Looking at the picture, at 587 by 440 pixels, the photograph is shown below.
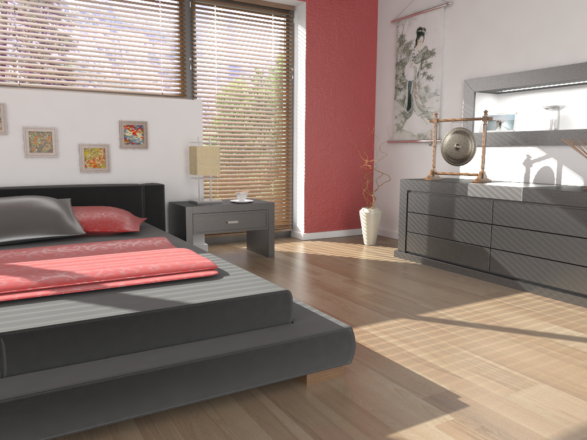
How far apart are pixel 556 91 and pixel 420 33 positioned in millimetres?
1271

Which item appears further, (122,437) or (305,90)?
(305,90)

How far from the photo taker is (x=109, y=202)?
3512 mm

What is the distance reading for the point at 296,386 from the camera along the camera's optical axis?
5.78 ft

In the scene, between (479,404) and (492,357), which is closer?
(479,404)

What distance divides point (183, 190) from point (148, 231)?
86 centimetres

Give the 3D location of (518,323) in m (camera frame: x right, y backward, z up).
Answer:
(1.07, -2.43, -0.49)

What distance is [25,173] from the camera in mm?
3398

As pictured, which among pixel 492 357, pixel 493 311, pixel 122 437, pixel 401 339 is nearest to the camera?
pixel 122 437

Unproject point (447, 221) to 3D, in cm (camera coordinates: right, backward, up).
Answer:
(106, -349, -1)

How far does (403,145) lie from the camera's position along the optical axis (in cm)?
463

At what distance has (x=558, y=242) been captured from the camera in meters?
2.81

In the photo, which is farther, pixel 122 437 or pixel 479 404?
pixel 479 404

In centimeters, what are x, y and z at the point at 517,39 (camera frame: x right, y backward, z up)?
(157, -357, 127)

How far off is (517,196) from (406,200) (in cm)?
95

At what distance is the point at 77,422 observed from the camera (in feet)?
4.46

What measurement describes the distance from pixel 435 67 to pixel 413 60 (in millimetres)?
278

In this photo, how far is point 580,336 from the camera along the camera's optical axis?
2.27 m

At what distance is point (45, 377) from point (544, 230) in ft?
8.53

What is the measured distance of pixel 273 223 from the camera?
12.8ft

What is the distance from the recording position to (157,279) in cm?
189

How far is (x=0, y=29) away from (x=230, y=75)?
1.71 meters

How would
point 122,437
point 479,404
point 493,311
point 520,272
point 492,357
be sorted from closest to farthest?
point 122,437 → point 479,404 → point 492,357 → point 493,311 → point 520,272
